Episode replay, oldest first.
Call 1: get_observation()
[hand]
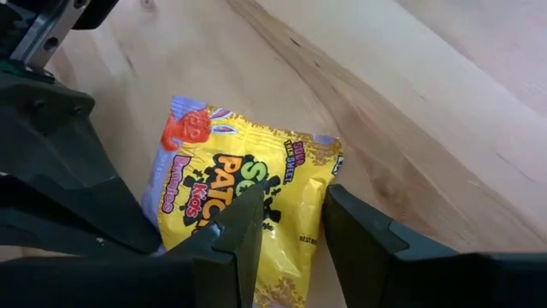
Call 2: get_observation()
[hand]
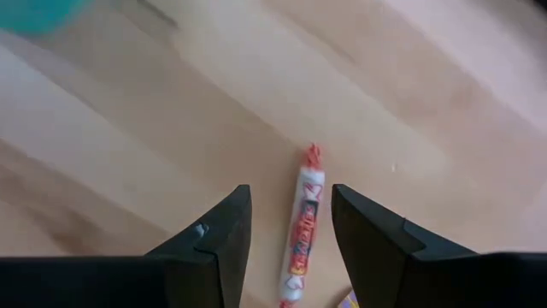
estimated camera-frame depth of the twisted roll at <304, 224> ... 13.7 cm
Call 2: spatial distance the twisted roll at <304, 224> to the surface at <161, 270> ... 10.8 cm
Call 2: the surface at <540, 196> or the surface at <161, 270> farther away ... the surface at <540, 196>
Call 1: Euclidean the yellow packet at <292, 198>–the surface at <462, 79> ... 8.0 cm
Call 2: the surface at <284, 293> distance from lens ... 14.2 cm
